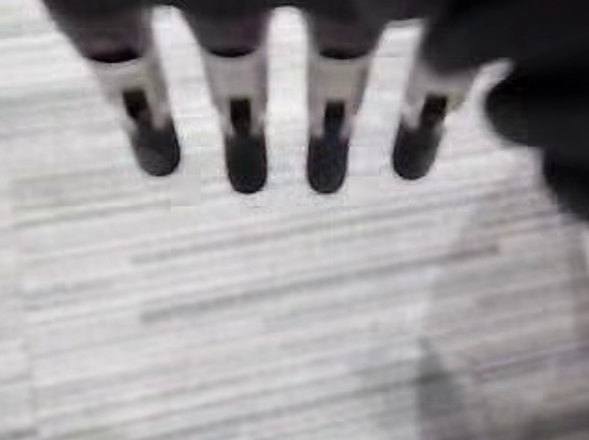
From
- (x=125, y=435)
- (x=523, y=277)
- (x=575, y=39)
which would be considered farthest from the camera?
(x=523, y=277)

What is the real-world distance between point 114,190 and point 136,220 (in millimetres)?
43

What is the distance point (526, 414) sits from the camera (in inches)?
21.75

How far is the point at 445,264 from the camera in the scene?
2.028 feet

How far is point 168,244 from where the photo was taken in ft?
1.982

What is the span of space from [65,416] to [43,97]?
0.361 m

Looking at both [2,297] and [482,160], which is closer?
[2,297]

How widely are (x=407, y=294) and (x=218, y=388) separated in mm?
225

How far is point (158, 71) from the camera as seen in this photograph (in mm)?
128

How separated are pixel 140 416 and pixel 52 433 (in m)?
0.081

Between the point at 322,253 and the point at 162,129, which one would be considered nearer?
the point at 162,129

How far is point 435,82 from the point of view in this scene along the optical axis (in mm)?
125

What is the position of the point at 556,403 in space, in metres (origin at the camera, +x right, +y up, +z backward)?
(0.274, -0.191, -0.560)

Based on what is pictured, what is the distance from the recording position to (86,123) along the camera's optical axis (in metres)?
0.660

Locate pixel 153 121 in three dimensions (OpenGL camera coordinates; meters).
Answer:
(-0.034, 0.023, -0.141)

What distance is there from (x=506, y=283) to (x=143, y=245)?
1.299 ft

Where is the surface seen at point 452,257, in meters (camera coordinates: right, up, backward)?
(0.176, -0.042, -0.623)

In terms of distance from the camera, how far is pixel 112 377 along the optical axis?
0.537m

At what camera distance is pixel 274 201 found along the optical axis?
0.637 m

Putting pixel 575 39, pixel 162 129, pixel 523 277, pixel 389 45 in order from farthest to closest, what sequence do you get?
pixel 389 45, pixel 523 277, pixel 162 129, pixel 575 39

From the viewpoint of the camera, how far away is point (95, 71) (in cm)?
12.0

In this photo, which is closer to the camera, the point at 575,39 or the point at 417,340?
the point at 575,39
